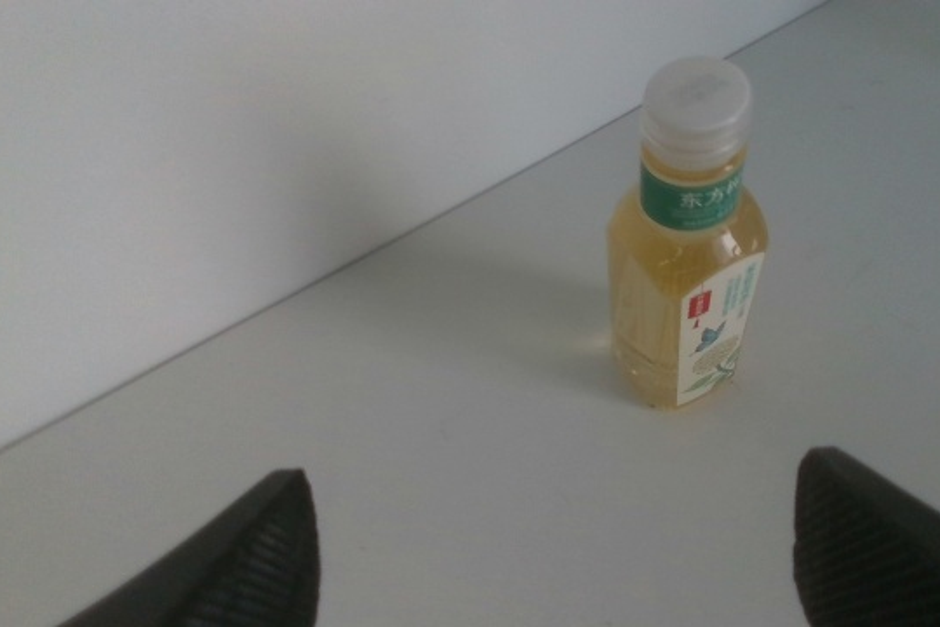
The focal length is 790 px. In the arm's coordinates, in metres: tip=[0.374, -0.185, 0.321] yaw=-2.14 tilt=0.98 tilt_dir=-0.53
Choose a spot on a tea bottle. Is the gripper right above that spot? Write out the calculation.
Tea bottle: pixel (690, 239)
Where the gripper would land: below the image
Gap right in the image ≈ 0.051 m
Gap up in the image ≈ 0.168 m
Image right, in the arm's axes = (cos(yaw), sin(yaw)) = (cos(-2.14), sin(-2.14)) = (-0.539, -0.842)
Image up, in the arm's axes = (-sin(yaw), cos(yaw)) = (0.842, -0.539)
Move = gap right × image right + gap up × image up = 0.051 × (-0.539, -0.842) + 0.168 × (0.842, -0.539) = (0.114, -0.133) m
Target = tip + move = (0.374, -0.185) + (0.114, -0.133) = (0.488, -0.318) m
Length of the move = √(0.114² + (-0.133)²) = 0.175 m
Lined up (within 0.02 m)? 0.175 ≥ 0.02, so no
